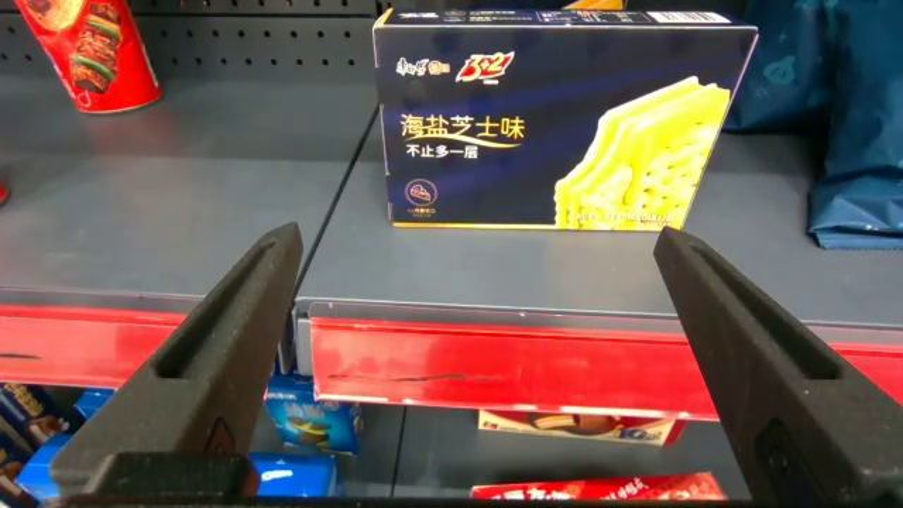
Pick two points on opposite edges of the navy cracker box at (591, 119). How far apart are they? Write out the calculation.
Physical size: about 16.3 cm
Edges: (381, 119), (723, 119)
Apparent size = 723 - 381 = 342 px
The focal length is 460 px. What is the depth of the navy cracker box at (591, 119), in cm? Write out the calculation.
Distance from the camera = focal length * physical size / apparent size = 460 * 16.3 / 342 = 21.9 cm
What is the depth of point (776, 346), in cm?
8.3
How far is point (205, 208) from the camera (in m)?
0.283
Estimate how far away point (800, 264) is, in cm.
23.9
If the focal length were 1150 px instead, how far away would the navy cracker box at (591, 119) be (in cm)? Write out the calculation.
Distance from the camera = focal length * physical size / apparent size = 1150 * 16.3 / 342 = 54.8 cm
